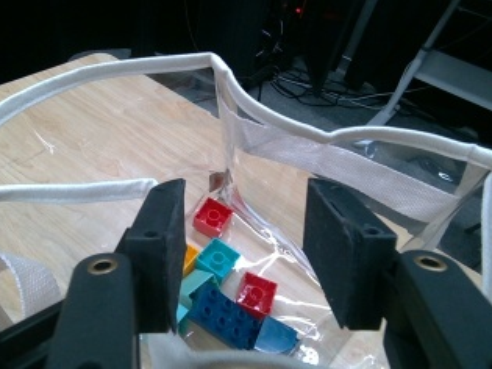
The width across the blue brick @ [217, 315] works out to 3 cm.
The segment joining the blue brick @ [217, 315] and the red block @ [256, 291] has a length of 4 cm.
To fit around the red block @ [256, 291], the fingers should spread 3 cm.
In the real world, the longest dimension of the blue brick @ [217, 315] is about 6 cm.
